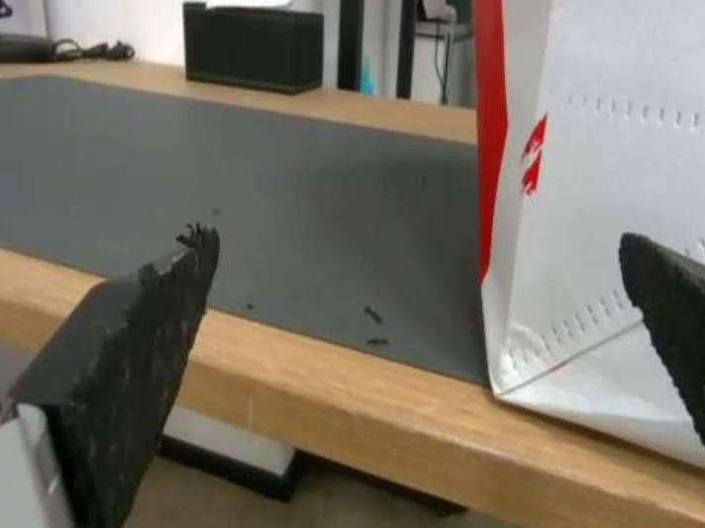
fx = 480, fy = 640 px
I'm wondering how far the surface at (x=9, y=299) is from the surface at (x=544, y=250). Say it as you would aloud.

Twenty-nine centimetres

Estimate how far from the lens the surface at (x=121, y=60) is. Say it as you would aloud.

Ninety-eight centimetres

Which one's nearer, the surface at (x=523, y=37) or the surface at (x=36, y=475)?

The surface at (x=36, y=475)

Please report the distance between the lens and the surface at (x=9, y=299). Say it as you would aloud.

Twenty-nine centimetres

